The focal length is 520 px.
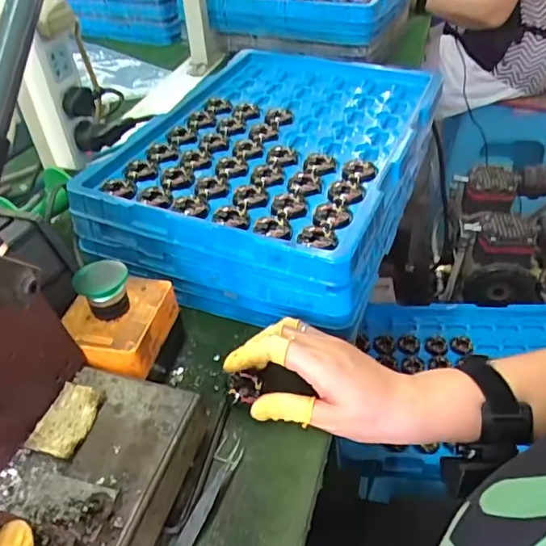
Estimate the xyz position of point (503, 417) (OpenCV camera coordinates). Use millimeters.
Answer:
(162, 102, 367)

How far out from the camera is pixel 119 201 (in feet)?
1.495

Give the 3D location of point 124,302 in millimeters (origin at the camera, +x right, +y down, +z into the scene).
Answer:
(-111, 22, 392)

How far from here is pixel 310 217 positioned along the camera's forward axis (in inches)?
17.46

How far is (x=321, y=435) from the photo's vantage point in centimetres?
37.8

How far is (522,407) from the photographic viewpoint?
0.367 meters

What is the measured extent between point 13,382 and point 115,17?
101.7 centimetres

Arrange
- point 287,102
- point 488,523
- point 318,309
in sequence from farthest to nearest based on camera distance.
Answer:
point 287,102, point 318,309, point 488,523

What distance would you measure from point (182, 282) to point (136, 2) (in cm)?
85.5

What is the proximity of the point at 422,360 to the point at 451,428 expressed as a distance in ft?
1.312

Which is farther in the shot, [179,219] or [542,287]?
[542,287]

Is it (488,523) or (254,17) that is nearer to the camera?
(488,523)

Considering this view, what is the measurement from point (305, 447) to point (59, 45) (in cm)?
46.8

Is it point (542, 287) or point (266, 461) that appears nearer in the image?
point (266, 461)

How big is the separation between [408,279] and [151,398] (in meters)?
0.792

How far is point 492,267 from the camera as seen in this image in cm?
88.5

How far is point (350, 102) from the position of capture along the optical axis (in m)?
0.611

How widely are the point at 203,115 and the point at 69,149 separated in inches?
6.30

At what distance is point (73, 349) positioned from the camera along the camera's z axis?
1.225 ft

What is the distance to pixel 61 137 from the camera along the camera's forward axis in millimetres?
594

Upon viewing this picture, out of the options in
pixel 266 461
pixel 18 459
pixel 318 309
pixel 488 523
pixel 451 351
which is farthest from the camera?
pixel 451 351

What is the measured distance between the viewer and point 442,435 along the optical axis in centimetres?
37.2

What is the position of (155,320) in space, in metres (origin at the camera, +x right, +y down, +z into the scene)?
(-0.090, 0.036, 0.400)
